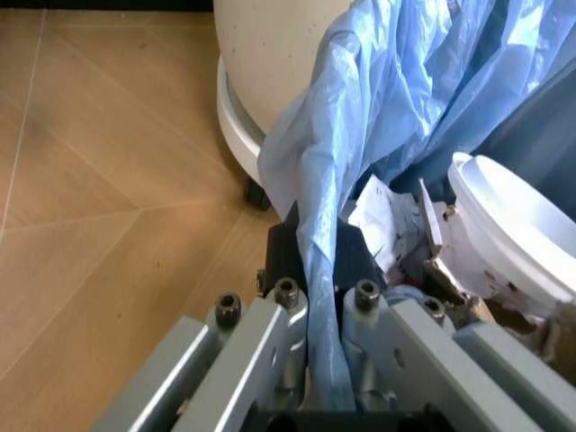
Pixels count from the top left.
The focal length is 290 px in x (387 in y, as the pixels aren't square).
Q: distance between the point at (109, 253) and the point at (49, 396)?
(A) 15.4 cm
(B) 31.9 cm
A

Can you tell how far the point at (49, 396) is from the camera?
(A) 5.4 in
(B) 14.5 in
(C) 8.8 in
B

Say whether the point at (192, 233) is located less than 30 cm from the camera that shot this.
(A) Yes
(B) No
B

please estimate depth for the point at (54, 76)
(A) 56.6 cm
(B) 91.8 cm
A

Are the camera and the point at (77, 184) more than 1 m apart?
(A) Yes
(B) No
B

